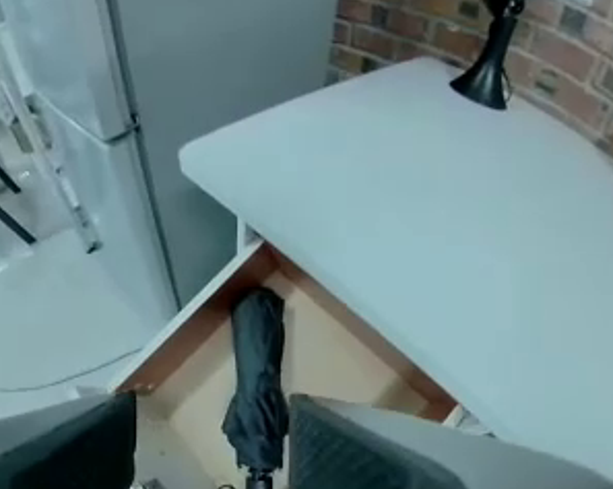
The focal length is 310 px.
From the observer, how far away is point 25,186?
142.2 centimetres

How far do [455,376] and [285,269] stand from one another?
0.865ft

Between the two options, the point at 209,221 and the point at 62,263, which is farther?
the point at 62,263

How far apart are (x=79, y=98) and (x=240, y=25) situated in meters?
0.264

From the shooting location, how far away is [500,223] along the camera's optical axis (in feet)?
0.864

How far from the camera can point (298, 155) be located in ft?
0.976

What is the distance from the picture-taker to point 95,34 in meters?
0.253

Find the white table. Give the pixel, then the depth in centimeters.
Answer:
(484, 242), 24.6 centimeters

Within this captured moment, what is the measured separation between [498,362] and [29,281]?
1726mm

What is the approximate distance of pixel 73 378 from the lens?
92.3 cm

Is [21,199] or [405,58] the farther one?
[21,199]

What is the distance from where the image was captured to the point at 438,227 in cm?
25.0

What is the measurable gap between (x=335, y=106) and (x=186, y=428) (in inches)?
17.62

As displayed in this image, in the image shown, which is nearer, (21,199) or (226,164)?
(226,164)

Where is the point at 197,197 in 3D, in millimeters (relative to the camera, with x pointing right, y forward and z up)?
(-194, 536, 88)

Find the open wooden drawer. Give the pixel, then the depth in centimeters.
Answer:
(172,380), 36.0 centimeters

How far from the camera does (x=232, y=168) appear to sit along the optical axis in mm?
275

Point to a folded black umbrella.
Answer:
(256, 376)

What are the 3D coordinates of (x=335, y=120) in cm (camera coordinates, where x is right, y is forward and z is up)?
(3.6, 35.2, 14.0)

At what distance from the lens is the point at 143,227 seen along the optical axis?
478mm
